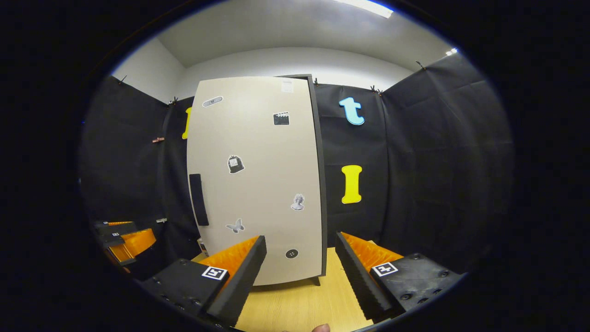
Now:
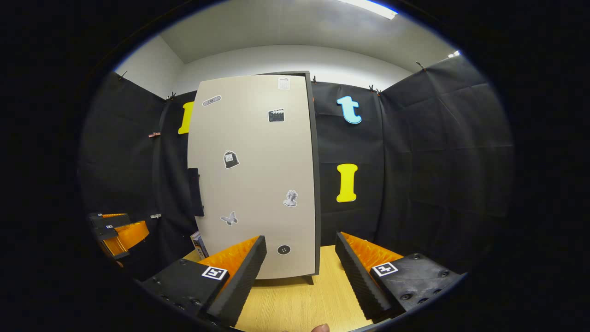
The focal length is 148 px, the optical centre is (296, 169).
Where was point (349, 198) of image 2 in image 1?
[354, 199]
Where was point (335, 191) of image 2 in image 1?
[340, 193]
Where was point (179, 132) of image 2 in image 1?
[182, 137]
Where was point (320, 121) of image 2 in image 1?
[323, 124]
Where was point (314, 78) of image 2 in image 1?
[316, 80]
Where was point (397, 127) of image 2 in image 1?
[400, 127]
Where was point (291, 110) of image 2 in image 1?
[295, 113]
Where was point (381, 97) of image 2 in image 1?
[383, 98]
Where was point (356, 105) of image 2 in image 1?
[358, 106]
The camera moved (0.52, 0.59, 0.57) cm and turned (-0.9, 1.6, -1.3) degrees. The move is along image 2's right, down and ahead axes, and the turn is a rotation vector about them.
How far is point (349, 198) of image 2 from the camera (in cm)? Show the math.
Same point in image 1: (354, 199)
Lens distortion: too large to triangulate
Depth by eye ≈ 107.2 cm
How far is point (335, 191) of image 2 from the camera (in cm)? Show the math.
Same point in image 1: (340, 193)
Lens distortion: small
Corrected for the turn = (340, 193) rotated by (0.9, -1.6, 1.3) degrees = (335, 191)
Shift in x = 335 − 335 = 0 px, too small to triangulate
Depth by eye ≈ 106.3 cm
